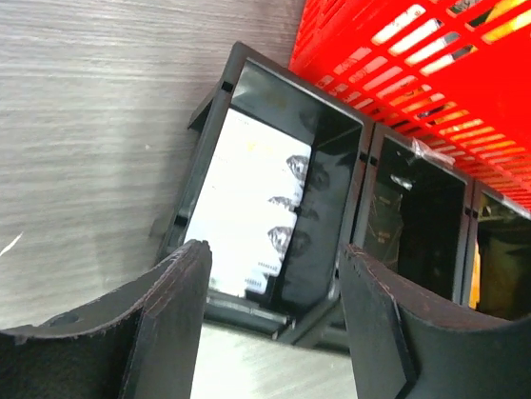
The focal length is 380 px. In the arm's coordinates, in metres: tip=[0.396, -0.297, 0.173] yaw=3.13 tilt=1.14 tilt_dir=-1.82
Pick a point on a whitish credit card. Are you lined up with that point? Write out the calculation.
Whitish credit card: at (245, 200)
Going straight down, the gripper lands at: (181, 268)
Error right in the picture ≈ 0.044 m
Error up in the picture ≈ 0.054 m
Picture right, in the arm's axes = (cos(yaw), sin(yaw)) = (cos(3.13), sin(3.13)) = (-1.000, 0.012)
Picture up, in the arm's axes = (-sin(yaw), cos(yaw)) = (-0.012, -1.000)
Move = error right × picture right + error up × picture up = 0.044 × (-1.000, 0.012) + 0.054 × (-0.012, -1.000) = (-0.045, -0.053) m
New position = tip + move = (0.396, -0.297) + (-0.045, -0.053) = (0.351, -0.350) m
Distance to move = √((-0.045)² + (-0.053)²) = 0.070 m
Lined up (within 0.02 m)? 0.070 ≥ 0.02, so no
